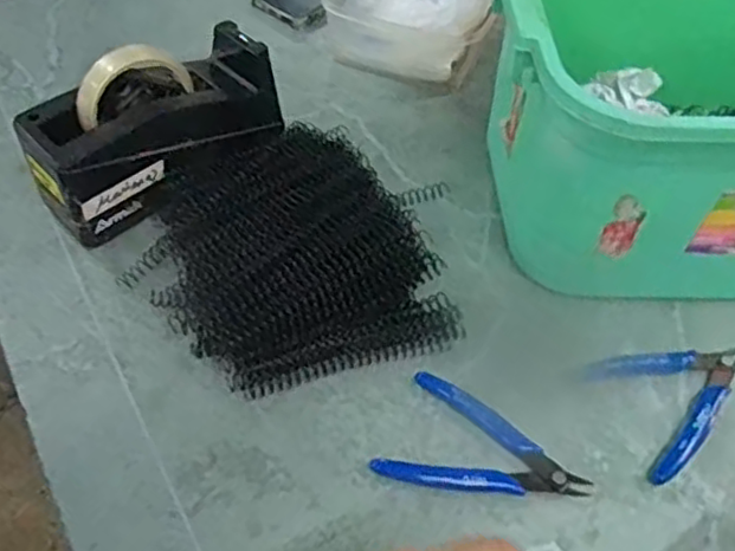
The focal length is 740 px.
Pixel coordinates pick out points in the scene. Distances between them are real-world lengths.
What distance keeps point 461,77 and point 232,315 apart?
1.124 ft

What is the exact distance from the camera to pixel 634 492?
480 millimetres

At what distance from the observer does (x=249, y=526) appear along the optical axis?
1.493ft

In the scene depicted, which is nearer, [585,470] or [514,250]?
[585,470]

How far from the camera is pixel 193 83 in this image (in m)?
0.586

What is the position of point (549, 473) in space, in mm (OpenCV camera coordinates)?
(111, 122, 478)

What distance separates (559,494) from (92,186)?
38.7 centimetres

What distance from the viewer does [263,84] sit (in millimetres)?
620

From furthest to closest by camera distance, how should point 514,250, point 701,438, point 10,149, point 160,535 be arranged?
1. point 10,149
2. point 514,250
3. point 701,438
4. point 160,535

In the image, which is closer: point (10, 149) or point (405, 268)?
point (405, 268)

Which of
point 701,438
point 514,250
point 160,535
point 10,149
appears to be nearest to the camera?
point 160,535

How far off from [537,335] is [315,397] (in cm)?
16.6

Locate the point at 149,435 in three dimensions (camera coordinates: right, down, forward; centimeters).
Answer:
(-14.5, 10.6, 48.7)

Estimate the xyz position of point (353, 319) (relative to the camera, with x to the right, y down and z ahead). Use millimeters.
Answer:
(-11, 31, 524)

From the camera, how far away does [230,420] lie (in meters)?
0.495

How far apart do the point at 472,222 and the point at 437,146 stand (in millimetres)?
106

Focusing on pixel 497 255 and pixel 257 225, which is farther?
pixel 497 255

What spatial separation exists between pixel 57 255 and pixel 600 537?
440 millimetres

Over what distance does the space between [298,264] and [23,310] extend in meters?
0.221

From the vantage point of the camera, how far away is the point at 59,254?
1.906ft

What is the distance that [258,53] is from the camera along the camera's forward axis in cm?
60.2

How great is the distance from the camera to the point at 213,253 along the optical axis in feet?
1.693

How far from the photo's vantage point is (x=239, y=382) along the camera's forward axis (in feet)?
1.660
